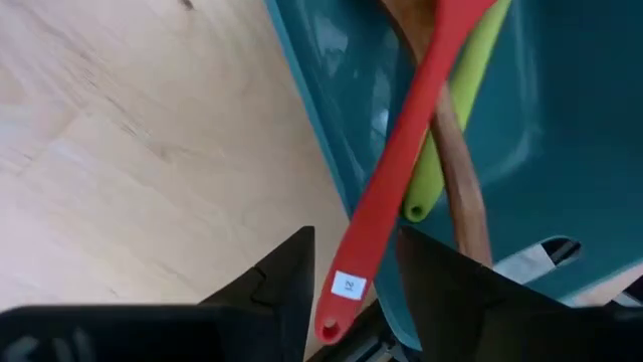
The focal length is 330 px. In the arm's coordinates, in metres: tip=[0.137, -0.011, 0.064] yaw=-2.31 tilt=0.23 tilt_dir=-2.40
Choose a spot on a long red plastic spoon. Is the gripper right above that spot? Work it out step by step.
Long red plastic spoon: pixel (367, 226)
Spot straight below the gripper: (310, 164)
Error right in the picture ≈ 0.008 m
Error up in the picture ≈ -0.002 m
Picture right, in the arm's axes = (cos(yaw), sin(yaw)) = (cos(-2.31), sin(-2.31)) = (-0.674, -0.739)
Picture up, in the arm's axes = (-sin(yaw), cos(yaw)) = (0.739, -0.674)
Move = error right × picture right + error up × picture up = 0.008 × (-0.674, -0.739) + (-0.002) × (0.739, -0.674) = (-0.007, -0.005) m
Goal = tip + move = (0.137, -0.011) + (-0.007, -0.005) = (0.130, -0.016) m
Distance to move = √((-0.007)² + (-0.005)²) = 0.009 m
Lined up (within 0.02 m)? 0.009 < 0.02, so yes
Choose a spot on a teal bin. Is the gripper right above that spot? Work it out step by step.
Teal bin: pixel (553, 135)
Spot straight below the gripper: (310, 164)
Error right in the picture ≈ 0.139 m
Error up in the picture ≈ 0.014 m
Picture right, in the arm's axes = (cos(yaw), sin(yaw)) = (cos(-2.31), sin(-2.31)) = (-0.674, -0.739)
Picture up, in the arm's axes = (-sin(yaw), cos(yaw)) = (0.739, -0.674)
Move = error right × picture right + error up × picture up = 0.139 × (-0.674, -0.739) + 0.014 × (0.739, -0.674) = (-0.083, -0.112) m
Goal = tip + move = (0.137, -0.011) + (-0.083, -0.112) = (0.054, -0.123) m
Distance to move = √((-0.083)² + (-0.112)²) = 0.139 m
Lined up (within 0.02 m)? 0.139 ≥ 0.02, so no
